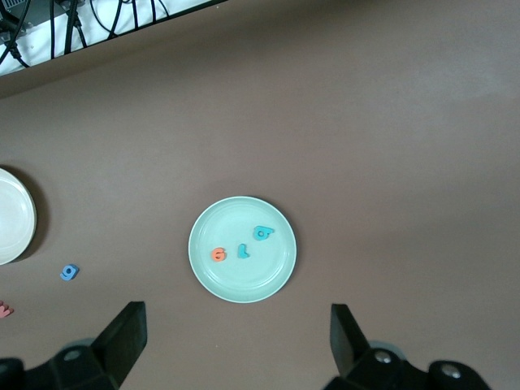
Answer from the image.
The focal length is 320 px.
1. Could a parallel gripper set to 40 cm close around the blue plate?
Options: Yes | No
Yes
2. How far does the camera sit from the blue plate?
Options: 59.6 cm | 30.0 cm
59.6 cm
